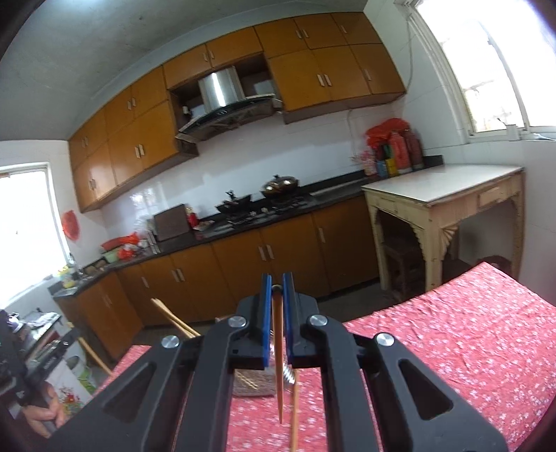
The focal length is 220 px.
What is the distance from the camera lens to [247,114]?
160.5 centimetres

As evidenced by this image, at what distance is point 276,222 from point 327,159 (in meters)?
0.869

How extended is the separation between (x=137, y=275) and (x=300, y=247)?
1.469 metres

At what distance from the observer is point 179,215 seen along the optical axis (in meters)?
2.021

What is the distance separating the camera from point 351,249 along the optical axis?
150.8 centimetres

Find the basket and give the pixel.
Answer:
[251,384]

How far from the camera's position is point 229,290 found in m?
1.614

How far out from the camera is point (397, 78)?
53.46 inches

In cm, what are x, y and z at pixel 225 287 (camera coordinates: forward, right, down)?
(161.0, -41.0, 47.8)

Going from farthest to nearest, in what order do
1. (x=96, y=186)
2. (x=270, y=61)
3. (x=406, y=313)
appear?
(x=96, y=186) → (x=270, y=61) → (x=406, y=313)

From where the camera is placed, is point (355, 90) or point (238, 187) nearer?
point (355, 90)

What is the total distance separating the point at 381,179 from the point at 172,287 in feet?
6.485

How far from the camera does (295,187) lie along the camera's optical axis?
5.480 ft

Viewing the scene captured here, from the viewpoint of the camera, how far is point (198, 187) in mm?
2019

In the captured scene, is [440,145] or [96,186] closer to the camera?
[440,145]

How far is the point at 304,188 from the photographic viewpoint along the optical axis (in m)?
1.968

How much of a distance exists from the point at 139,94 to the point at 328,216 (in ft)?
6.678

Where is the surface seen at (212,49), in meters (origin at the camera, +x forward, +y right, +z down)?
(1.360, -0.571, -1.545)
